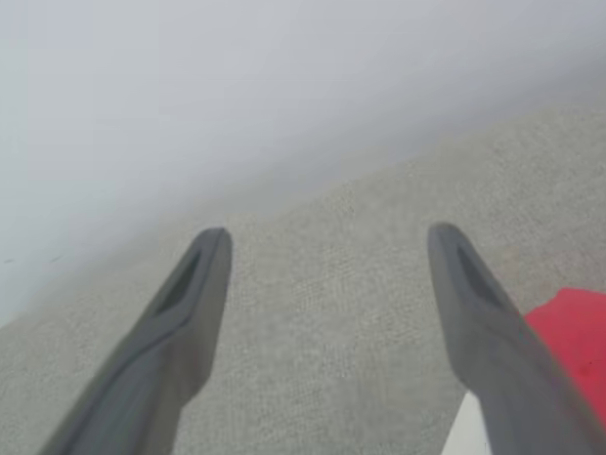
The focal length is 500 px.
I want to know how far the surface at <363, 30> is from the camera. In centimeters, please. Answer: 40.9 cm
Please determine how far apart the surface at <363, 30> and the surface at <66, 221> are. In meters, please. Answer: 0.338 m
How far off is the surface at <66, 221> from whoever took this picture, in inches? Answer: 20.1 in
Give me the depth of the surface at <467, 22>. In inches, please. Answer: 16.4 in
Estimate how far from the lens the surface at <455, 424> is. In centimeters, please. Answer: 21.0 cm
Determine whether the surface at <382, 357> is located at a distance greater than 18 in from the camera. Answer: no
